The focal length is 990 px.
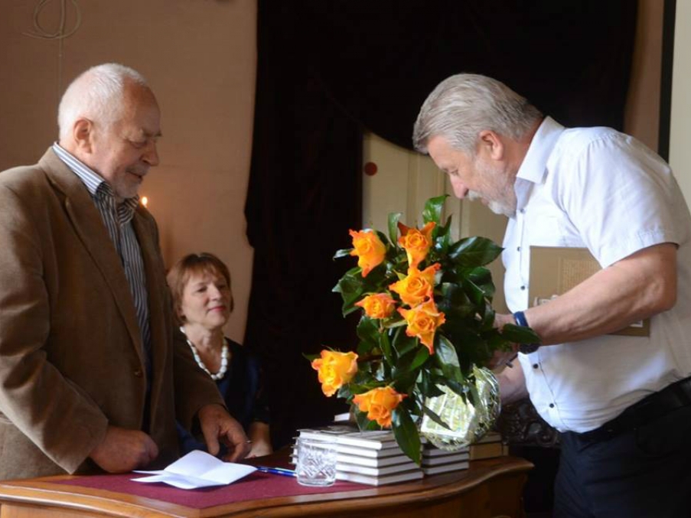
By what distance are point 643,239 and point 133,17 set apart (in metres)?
3.81

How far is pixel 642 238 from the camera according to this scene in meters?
2.06

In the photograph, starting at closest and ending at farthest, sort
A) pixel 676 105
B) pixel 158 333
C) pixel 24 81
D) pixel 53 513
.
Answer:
pixel 53 513, pixel 158 333, pixel 676 105, pixel 24 81

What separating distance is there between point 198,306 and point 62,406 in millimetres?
1987

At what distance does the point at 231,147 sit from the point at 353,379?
3.63 metres

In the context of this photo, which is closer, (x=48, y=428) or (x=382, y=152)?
(x=48, y=428)

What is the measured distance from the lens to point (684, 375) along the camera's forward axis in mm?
2103

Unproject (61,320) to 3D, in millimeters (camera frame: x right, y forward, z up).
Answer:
(-662, 2313, -143)

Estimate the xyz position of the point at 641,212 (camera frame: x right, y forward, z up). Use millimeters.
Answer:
(622, 2083, 98)

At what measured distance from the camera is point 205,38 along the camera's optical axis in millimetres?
5388

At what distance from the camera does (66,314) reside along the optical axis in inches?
91.2

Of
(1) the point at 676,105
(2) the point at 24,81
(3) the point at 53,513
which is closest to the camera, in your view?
(3) the point at 53,513

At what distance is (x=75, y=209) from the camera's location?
7.88ft

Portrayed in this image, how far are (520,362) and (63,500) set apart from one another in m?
1.12

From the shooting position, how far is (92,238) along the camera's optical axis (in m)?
2.40

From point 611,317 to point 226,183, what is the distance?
3620 mm

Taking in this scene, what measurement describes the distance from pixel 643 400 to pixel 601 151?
54 cm

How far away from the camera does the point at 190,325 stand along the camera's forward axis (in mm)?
4173

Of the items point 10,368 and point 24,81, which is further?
point 24,81

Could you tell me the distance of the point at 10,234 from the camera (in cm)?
222

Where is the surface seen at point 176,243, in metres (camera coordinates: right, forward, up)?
(-0.91, 5.32, 0.08)

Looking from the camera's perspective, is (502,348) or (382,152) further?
(382,152)

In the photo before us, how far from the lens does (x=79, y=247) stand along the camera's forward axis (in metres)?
2.38
